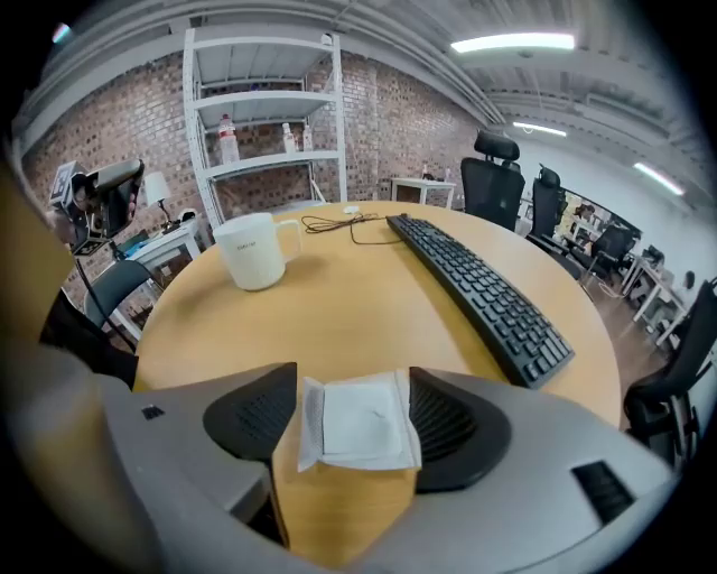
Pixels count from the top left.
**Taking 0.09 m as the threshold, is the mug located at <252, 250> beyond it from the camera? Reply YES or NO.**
YES

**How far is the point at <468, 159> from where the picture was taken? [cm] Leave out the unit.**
77.6

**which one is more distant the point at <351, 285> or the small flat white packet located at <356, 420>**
point at <351, 285>

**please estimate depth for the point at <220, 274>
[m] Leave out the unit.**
0.279

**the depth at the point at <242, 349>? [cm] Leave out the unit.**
15.5

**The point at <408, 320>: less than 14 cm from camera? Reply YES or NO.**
NO

